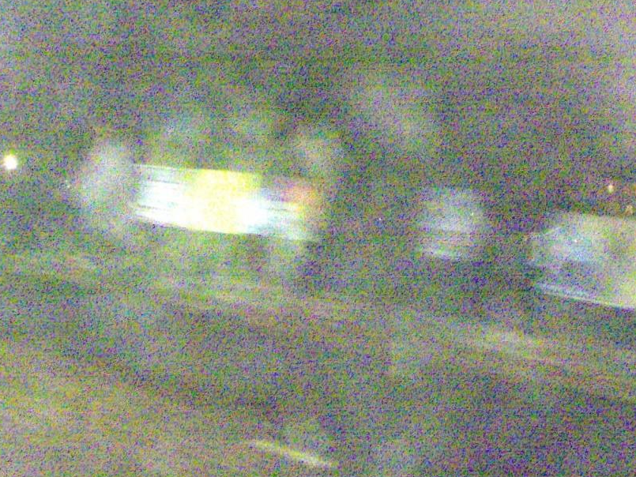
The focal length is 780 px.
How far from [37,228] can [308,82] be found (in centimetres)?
566

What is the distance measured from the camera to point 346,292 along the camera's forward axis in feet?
32.2

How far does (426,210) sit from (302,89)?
28.4ft

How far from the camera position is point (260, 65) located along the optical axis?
37.3 feet

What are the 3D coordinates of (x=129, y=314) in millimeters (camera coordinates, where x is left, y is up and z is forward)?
(2286, -907, 9888)

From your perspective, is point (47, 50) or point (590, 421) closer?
point (590, 421)

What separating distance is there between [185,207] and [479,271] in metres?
4.64

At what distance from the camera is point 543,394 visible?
287 inches

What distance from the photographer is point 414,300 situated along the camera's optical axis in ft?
10.4

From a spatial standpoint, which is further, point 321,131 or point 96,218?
point 96,218

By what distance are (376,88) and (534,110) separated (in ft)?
10.6

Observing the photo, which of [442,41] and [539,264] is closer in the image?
[442,41]

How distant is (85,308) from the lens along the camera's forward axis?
10052 mm

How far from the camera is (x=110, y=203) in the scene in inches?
515

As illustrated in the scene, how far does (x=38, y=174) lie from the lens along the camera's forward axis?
14045 mm

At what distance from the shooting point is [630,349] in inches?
301

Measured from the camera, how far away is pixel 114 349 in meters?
7.71

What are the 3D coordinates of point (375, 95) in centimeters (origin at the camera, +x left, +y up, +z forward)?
(-86, 200, 1141)

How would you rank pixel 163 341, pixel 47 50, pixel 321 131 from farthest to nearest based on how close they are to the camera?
pixel 47 50, pixel 321 131, pixel 163 341

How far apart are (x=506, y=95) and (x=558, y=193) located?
4.36 feet

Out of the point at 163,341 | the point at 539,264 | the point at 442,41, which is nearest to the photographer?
the point at 442,41

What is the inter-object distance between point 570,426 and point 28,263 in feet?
31.2

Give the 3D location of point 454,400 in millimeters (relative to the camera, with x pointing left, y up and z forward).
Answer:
(-1180, -1344, 6589)
